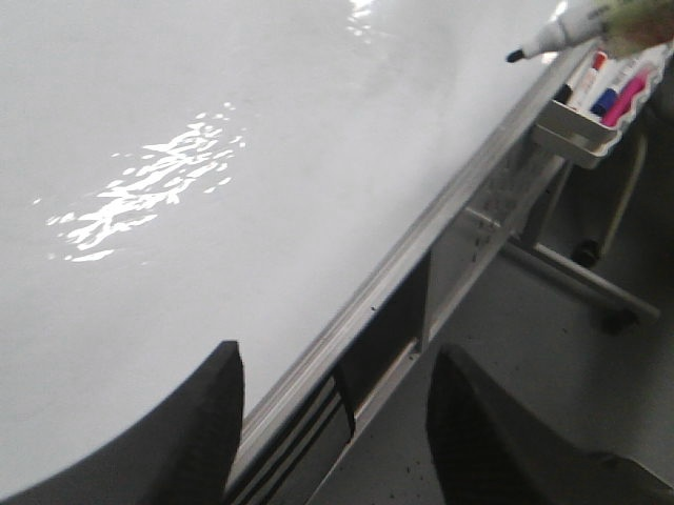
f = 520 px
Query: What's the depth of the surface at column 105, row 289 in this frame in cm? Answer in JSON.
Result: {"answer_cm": 23.3}
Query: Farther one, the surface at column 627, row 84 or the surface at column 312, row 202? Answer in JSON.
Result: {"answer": "surface at column 627, row 84"}
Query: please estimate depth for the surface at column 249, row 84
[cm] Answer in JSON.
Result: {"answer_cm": 26.6}
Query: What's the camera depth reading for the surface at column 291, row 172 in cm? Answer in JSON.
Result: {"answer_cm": 28.0}
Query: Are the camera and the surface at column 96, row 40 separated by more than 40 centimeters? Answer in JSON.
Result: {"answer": false}
